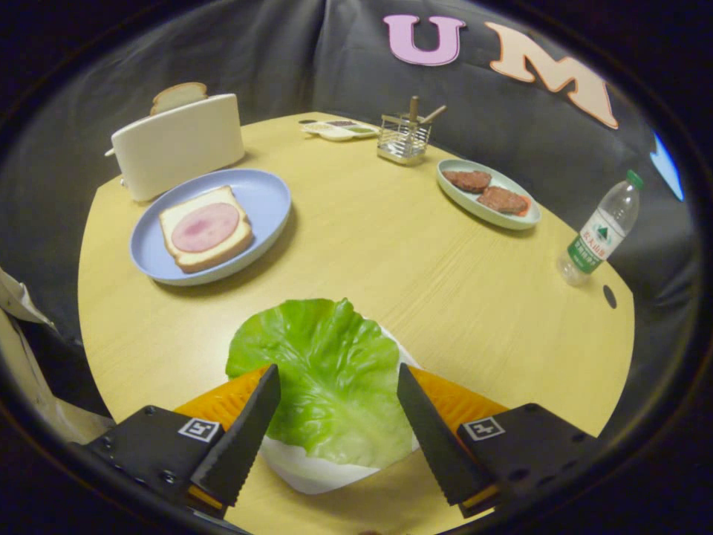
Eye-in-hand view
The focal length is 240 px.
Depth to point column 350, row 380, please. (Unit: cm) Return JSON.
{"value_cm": 13.8}
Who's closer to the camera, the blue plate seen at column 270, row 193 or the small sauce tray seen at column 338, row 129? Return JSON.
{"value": "blue plate"}
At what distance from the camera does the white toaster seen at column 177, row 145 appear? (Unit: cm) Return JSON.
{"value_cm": 25.8}
